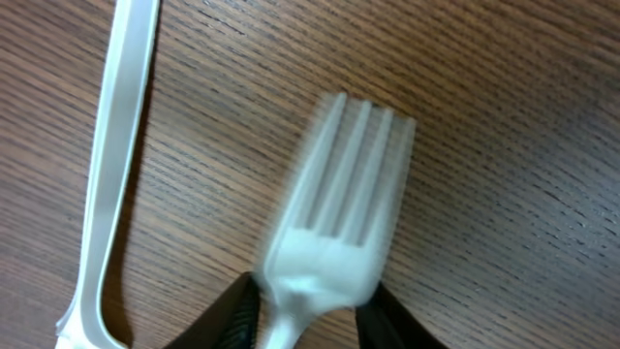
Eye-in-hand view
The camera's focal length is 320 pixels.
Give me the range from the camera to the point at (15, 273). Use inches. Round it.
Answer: Close to 4 in.
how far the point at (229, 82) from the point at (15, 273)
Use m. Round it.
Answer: My estimate is 0.11 m.
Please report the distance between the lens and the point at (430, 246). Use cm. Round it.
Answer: The camera is 9 cm from the point at (430, 246).
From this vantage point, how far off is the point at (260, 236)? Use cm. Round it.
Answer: 10 cm.
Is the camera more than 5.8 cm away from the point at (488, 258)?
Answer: yes
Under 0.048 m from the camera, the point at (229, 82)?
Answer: no
